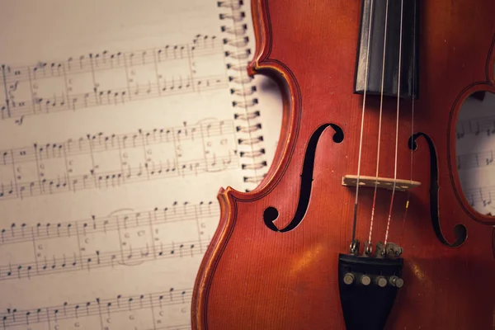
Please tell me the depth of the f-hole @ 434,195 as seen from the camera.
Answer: 18.8 inches.
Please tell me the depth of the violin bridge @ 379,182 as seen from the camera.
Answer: 18.1 inches.
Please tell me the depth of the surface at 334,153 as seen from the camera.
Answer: 18.4 inches.
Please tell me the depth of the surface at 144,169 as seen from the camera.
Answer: 21.9 inches.
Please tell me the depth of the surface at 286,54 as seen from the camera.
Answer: 18.7 inches.
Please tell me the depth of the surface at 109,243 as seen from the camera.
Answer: 21.7 inches.
